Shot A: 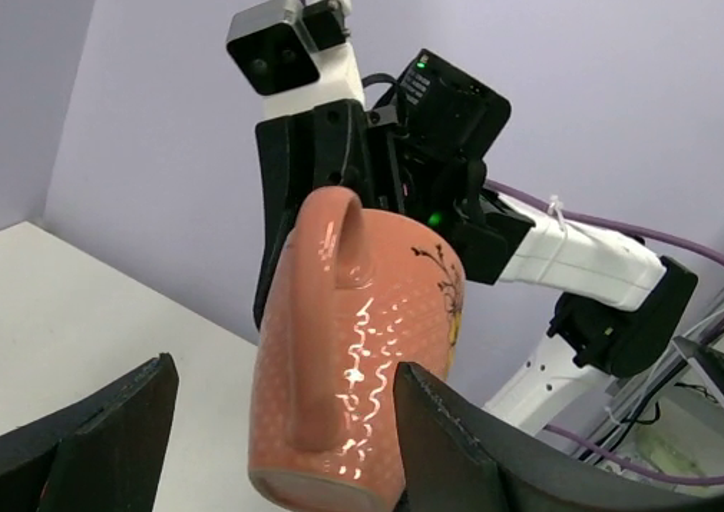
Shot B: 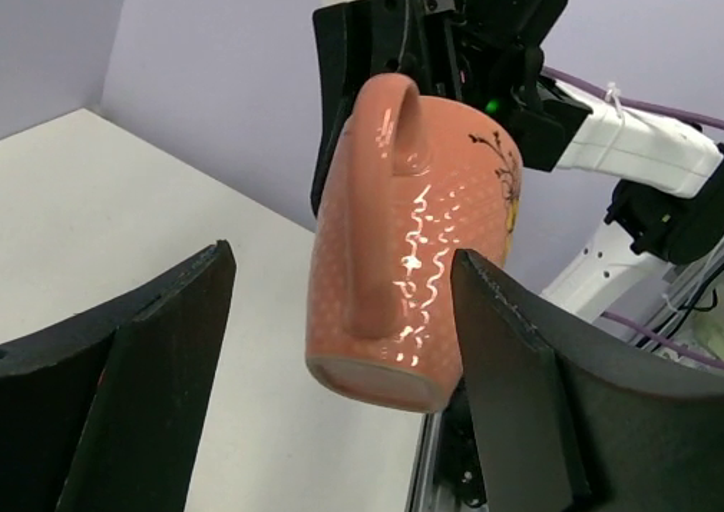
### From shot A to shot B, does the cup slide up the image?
yes

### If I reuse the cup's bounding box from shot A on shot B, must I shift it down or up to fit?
up

